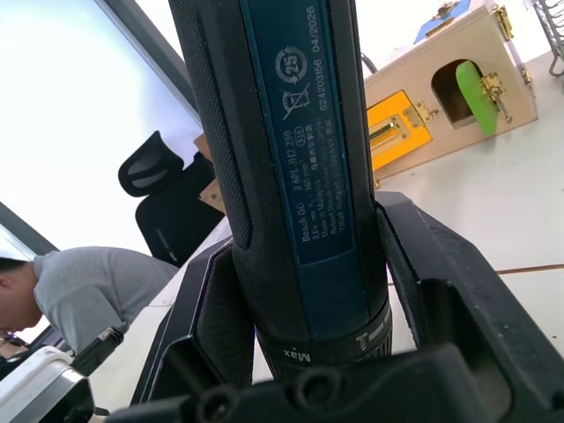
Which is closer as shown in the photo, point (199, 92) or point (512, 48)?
point (199, 92)

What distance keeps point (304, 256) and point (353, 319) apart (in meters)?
0.021

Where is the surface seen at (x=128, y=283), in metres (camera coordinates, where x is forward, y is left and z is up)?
(0.930, 0.420, -0.201)

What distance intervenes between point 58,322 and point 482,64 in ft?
3.409

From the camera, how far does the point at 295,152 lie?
0.062 meters

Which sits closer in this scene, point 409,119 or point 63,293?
point 409,119

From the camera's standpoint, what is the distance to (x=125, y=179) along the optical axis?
1085 mm

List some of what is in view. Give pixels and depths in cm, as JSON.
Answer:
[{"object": "seated person", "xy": [79, 283], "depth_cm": 89.1}]

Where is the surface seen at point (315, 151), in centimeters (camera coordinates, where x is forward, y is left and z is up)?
(6.3, -0.6, 1.1)

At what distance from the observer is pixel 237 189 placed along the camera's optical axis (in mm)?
66

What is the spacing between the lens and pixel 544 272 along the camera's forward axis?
0.733 ft

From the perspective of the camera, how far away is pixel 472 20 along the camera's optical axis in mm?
303

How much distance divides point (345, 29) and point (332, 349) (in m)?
0.067

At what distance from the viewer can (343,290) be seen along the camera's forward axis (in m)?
0.075

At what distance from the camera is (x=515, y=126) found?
36.1 centimetres

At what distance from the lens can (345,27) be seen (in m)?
0.060

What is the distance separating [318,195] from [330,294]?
23 mm

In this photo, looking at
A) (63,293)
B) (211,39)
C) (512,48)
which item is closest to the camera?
(211,39)
